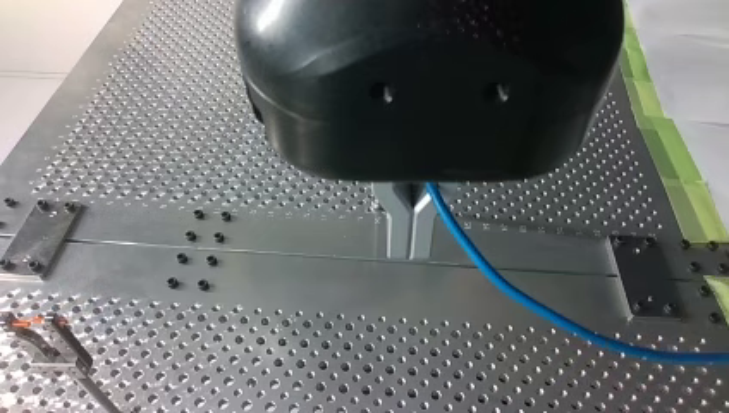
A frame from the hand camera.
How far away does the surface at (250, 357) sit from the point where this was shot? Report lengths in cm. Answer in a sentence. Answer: Measured from the camera, the surface at (250, 357) is 47.0 cm away.
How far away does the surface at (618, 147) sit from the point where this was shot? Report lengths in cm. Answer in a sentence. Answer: Measured from the camera, the surface at (618, 147) is 66.3 cm away.
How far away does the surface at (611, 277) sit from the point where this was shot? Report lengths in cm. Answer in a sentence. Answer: Measured from the camera, the surface at (611, 277) is 53.4 cm away.
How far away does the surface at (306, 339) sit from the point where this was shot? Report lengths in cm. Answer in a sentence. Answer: Measured from the camera, the surface at (306, 339) is 48.3 cm away.
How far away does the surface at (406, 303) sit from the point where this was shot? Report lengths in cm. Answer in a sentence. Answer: Measured from the camera, the surface at (406, 303) is 50.9 cm away.
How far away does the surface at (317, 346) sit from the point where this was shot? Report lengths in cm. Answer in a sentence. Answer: Measured from the camera, the surface at (317, 346) is 47.8 cm away.
